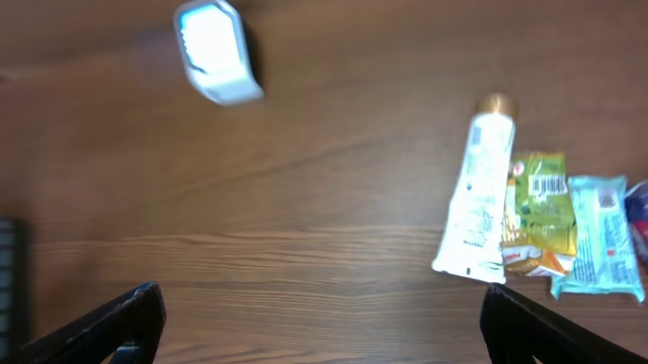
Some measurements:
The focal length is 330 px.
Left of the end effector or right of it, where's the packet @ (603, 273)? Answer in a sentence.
In the photo, the packet @ (603, 273) is found to the right of the gripper.
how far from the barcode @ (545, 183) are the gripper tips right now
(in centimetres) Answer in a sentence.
The gap from the gripper tips to the barcode @ (545, 183) is around 33.9 centimetres.
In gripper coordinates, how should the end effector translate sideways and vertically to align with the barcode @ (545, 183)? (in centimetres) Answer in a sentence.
Aligning the claw with the barcode @ (545, 183) in the end effector's frame takes 23.1 centimetres right and 7.2 centimetres down.
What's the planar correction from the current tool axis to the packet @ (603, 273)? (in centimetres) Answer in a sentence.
The sideways and vertical offset from the gripper's axis to the packet @ (603, 273) is 28.5 centimetres right and 15.1 centimetres down.
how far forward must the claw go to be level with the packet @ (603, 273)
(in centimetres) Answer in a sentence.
In the pointing direction, the distance still to close between the jaws and the packet @ (603, 273) is 19.1 centimetres.
